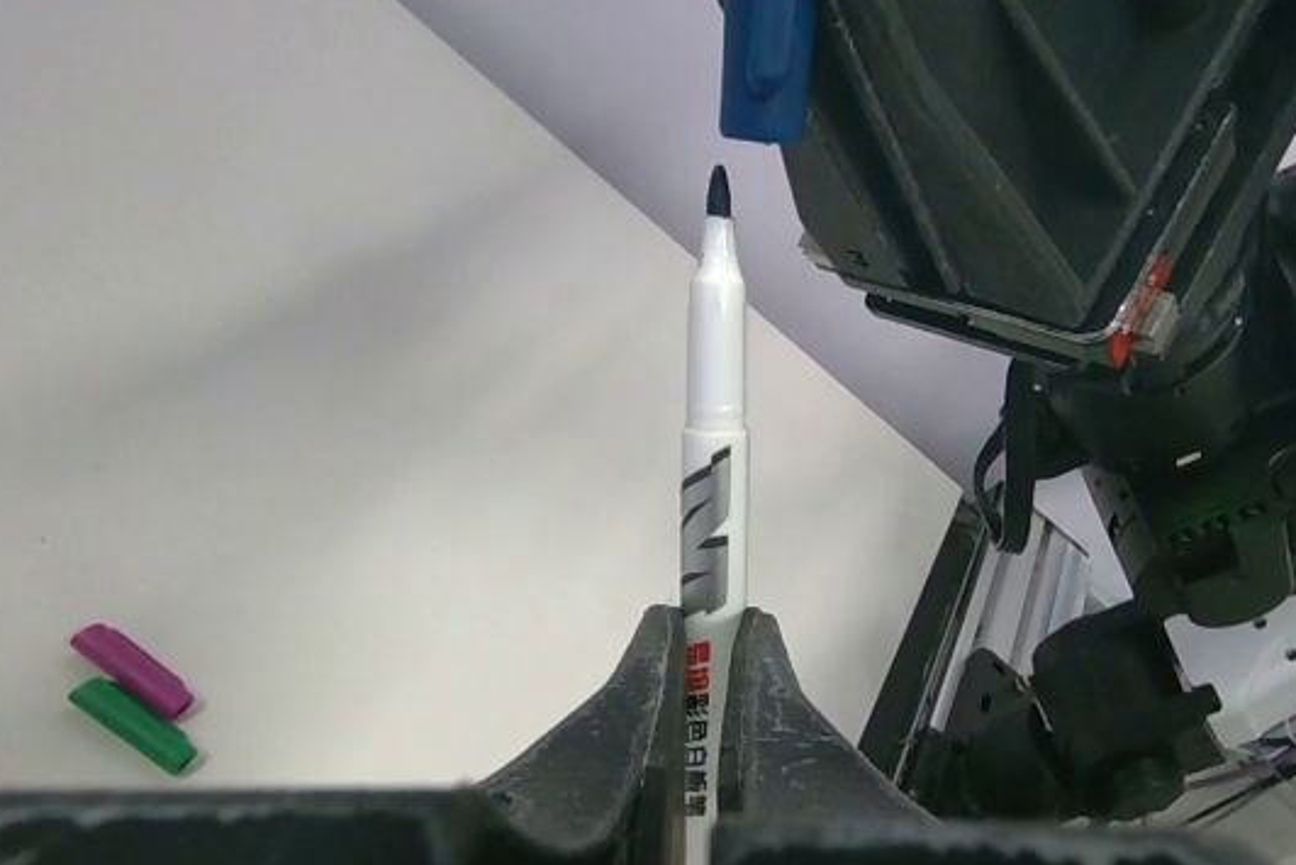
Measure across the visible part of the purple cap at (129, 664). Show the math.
Actual size ≈ 4.6 cm
Edges: (81, 628), (192, 712)
Size in pixels = √((192 − 81)² + (712 − 628)²) = 139 px
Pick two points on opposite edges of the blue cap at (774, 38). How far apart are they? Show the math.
Actual size ≈ 1.1 cm
Edges: (724, 37), (811, 39)
Size in pixels = √((811 − 724)² + (39 − 37)²) = 87 px
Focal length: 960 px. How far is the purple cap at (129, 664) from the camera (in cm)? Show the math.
Distance from the camera = focal length × actual size / size in pixels = 960 × 4.6 / 139 = 31.8 cm
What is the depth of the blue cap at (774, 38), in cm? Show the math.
Distance from the camera = focal length × actual size / size in pixels = 960 × 1.1 / 87 = 12.1 cm
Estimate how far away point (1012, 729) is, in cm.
48.8
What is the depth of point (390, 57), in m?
0.63
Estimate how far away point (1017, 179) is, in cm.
14.9
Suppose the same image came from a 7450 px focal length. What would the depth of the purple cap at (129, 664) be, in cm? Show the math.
Distance from the camera = focal length × actual size / size in pixels = 7450 × 4.6 / 139 = 246.5 cm
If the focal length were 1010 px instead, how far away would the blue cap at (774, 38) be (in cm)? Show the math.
Distance from the camera = focal length × actual size / size in pixels = 1010 × 1.1 / 87 = 12.8 cm
